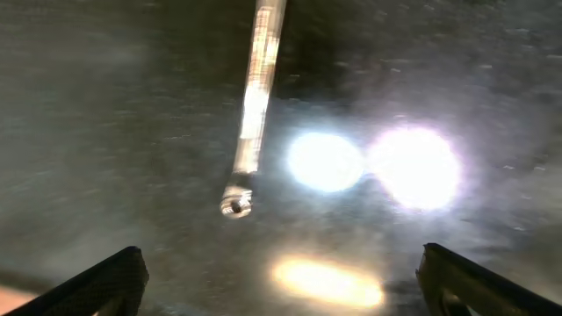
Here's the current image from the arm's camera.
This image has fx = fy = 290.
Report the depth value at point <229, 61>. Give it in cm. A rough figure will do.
about 18 cm
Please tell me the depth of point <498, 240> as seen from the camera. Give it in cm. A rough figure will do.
about 19 cm
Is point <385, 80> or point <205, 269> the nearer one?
point <385, 80>
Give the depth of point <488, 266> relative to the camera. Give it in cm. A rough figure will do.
about 20 cm
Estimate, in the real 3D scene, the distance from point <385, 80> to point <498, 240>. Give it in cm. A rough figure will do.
about 14 cm
